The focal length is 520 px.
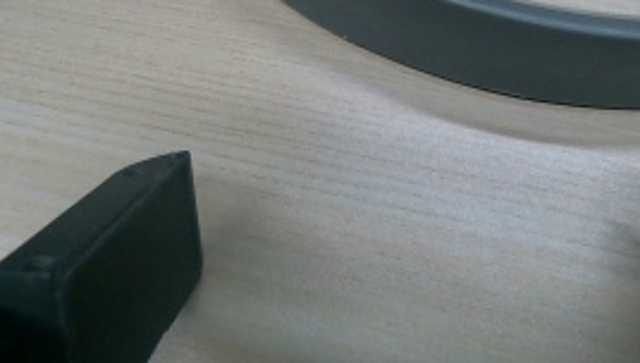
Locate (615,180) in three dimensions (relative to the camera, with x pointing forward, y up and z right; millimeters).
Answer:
(101, 0, 61)

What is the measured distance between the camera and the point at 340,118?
0.114 meters

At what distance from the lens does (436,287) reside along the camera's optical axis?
0.317 feet

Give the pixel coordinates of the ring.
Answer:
(548,34)

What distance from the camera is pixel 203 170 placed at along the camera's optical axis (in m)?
0.112

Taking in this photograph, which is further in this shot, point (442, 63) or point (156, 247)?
point (442, 63)

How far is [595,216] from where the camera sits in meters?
0.098

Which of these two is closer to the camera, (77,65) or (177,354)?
(177,354)

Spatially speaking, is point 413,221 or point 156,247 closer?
point 156,247

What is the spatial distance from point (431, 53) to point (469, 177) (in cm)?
2.8

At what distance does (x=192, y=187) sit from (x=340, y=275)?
0.109 feet

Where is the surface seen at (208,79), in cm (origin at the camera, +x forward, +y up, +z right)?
(12.1, 2.3, -2.5)

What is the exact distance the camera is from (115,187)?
0.074 m

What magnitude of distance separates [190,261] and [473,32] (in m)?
0.067

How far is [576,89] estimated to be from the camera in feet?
0.336

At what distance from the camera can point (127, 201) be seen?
70mm

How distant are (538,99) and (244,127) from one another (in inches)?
2.54

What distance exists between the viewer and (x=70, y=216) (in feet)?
0.223
